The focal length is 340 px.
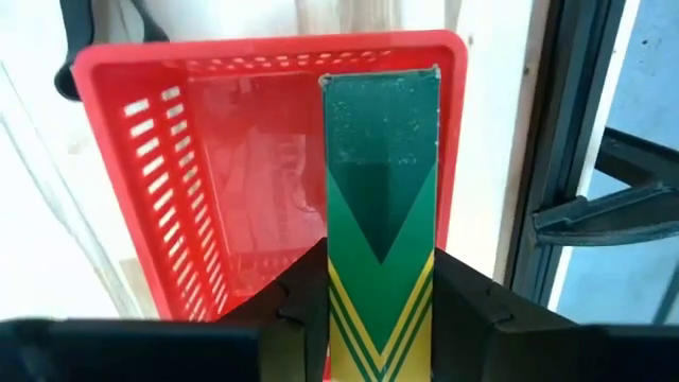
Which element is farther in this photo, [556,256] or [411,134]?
[556,256]

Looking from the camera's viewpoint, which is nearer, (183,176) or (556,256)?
(183,176)

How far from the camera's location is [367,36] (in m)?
0.099

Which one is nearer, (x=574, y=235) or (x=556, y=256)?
(x=574, y=235)

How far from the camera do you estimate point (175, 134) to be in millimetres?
139

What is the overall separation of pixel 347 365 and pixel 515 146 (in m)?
0.151

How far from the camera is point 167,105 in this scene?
0.133 meters

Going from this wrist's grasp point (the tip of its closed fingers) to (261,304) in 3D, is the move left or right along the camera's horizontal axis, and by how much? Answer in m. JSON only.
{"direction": "left", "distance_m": 0.025}

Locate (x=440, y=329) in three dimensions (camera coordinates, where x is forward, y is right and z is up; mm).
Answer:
(80, 24, -32)

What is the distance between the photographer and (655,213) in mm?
164

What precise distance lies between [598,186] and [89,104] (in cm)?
24.4

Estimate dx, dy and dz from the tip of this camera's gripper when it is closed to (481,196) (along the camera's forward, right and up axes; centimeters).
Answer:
(8.5, 6.9, 1.6)

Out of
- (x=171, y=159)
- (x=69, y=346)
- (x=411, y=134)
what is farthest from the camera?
(x=171, y=159)

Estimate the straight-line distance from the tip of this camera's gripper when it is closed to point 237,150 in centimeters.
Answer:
8.6

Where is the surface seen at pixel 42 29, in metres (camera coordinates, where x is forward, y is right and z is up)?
(0.136, -0.118, 0.065)

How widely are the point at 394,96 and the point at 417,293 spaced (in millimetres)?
44

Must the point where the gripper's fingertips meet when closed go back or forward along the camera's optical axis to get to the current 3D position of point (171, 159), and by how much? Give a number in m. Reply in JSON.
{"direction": "forward", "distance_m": 0.027}

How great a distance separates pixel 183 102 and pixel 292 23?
57mm

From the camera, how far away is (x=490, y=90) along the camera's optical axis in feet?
0.553

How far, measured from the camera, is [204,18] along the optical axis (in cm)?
14.1

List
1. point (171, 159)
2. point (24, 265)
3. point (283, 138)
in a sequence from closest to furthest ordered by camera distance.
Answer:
point (171, 159) < point (283, 138) < point (24, 265)

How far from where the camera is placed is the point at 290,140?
0.160 metres

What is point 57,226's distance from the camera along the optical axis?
17.3 cm

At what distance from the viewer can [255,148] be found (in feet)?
0.527

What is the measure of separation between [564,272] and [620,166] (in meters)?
0.072

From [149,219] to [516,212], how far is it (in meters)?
0.187

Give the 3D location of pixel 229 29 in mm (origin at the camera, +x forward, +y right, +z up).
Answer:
(144, -46, 68)
